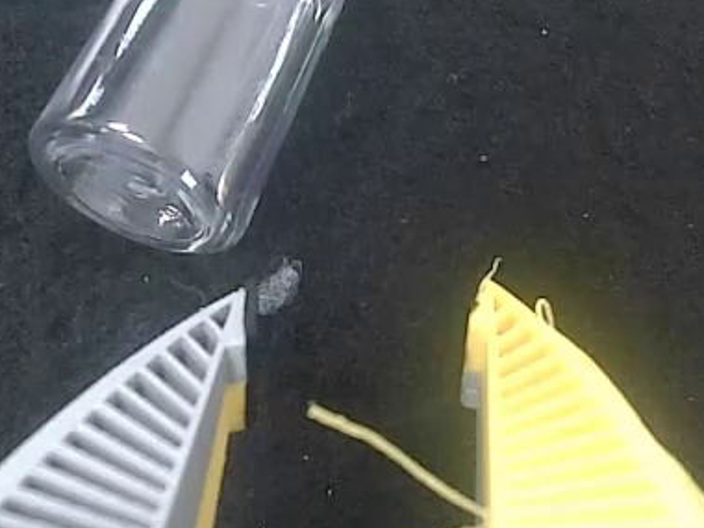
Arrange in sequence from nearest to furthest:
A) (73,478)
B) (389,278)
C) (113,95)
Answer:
(73,478) → (113,95) → (389,278)

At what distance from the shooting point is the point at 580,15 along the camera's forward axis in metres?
0.246

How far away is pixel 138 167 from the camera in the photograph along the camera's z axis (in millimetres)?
161

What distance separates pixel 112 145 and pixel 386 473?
0.286 feet

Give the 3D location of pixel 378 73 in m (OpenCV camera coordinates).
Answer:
(0.007, -0.051, 0.220)

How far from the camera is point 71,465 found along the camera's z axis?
95mm

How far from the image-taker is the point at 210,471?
110 millimetres

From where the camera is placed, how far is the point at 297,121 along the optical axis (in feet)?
0.685

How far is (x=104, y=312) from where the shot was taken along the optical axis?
17.9 centimetres

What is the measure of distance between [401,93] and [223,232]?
0.232ft

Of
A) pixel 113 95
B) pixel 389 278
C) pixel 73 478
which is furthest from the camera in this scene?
pixel 389 278

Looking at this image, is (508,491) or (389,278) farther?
(389,278)

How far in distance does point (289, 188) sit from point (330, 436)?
0.059 meters

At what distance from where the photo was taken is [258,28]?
0.174 metres

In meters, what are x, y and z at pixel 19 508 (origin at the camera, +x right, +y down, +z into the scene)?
(-0.034, 0.025, 0.089)

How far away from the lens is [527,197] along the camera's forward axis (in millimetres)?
215

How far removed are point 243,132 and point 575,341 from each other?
0.094m

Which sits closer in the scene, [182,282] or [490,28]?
[182,282]

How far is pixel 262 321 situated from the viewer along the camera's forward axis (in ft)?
0.611

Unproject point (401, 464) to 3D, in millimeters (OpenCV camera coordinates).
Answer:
(10, 42, 182)

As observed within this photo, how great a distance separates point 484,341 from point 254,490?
69 mm

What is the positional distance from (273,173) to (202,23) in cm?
4.3

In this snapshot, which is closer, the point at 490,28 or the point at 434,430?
the point at 434,430
